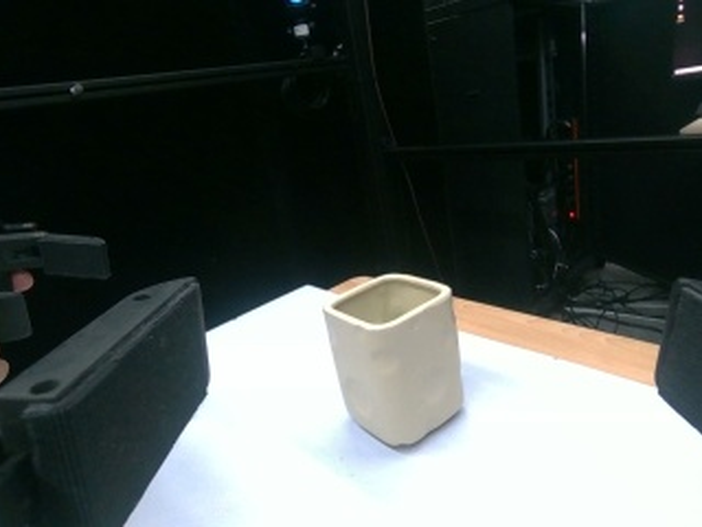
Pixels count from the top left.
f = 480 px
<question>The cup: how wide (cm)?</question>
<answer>10.0</answer>
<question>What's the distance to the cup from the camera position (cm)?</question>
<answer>33.1</answer>
